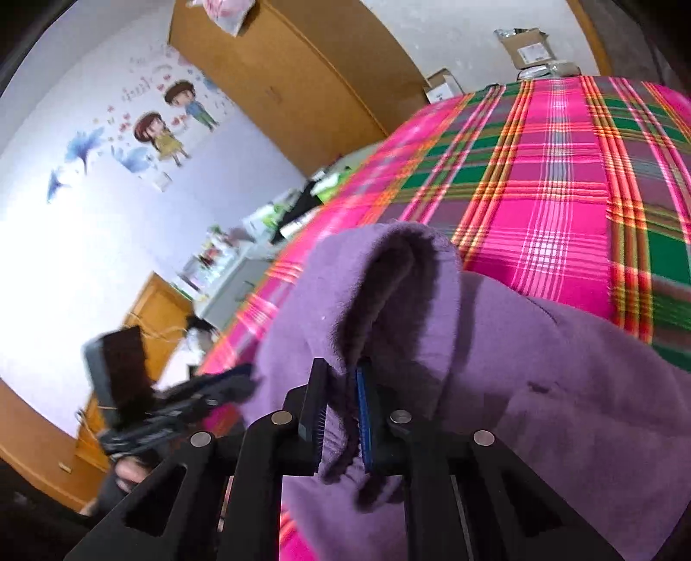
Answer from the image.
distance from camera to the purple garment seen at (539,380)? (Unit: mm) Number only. 90
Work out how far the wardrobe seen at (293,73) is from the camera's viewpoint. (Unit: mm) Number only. 838
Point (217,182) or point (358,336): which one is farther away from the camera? point (217,182)
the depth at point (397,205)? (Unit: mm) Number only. 279
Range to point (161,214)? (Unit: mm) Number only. 1201
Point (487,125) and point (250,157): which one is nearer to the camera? point (487,125)
